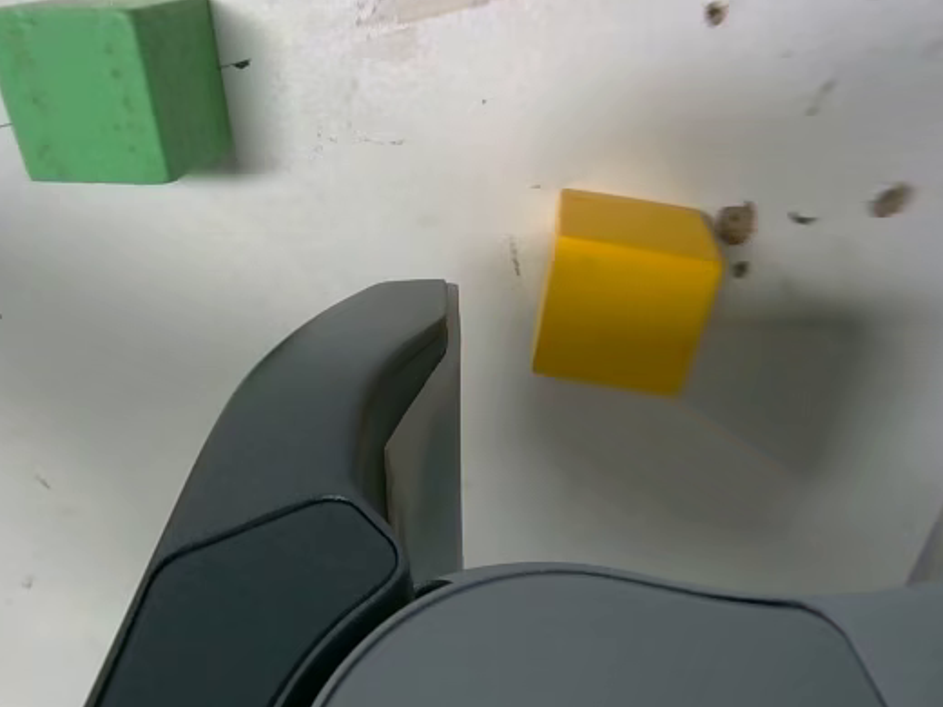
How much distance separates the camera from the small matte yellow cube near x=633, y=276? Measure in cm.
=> 17.4 cm
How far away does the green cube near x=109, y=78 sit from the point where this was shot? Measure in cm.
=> 16.7 cm
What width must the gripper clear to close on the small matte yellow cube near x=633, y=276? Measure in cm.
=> 4.1 cm
